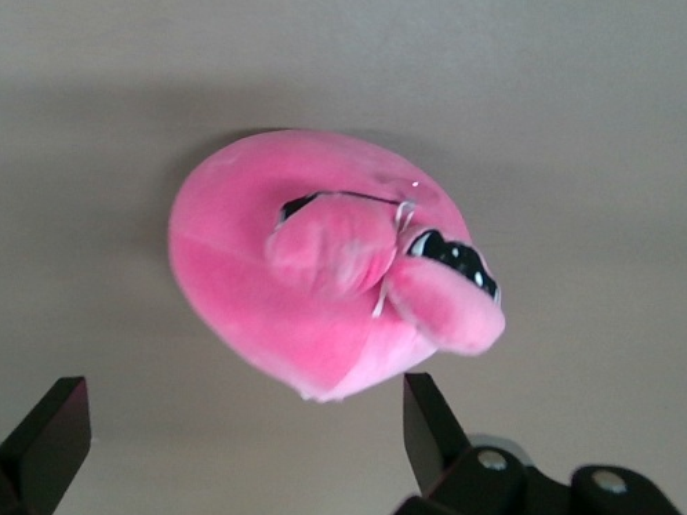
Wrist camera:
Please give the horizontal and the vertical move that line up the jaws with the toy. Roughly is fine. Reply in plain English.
27 mm to the right and 28 mm up.

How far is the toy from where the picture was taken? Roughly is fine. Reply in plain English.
About 221 mm.

